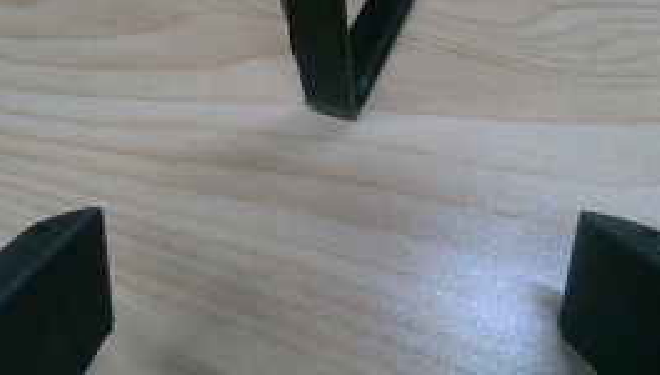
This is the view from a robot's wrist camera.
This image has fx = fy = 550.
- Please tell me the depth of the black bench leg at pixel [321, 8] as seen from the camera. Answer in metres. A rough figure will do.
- The estimated depth of the black bench leg at pixel [321, 8] from the camera is 0.14 m.
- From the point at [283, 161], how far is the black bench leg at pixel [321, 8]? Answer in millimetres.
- The black bench leg at pixel [321, 8] lies at a distance from the point at [283, 161] of about 52 mm.
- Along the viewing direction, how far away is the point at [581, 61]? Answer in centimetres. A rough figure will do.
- Looking through the camera, the point at [581, 61] is about 18 cm away.
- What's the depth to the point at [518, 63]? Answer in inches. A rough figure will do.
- Looking through the camera, the point at [518, 63] is about 7 in away.
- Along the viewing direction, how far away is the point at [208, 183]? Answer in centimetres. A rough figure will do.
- Seen from the camera, the point at [208, 183] lies at a depth of 17 cm.
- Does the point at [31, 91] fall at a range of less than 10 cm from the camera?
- no
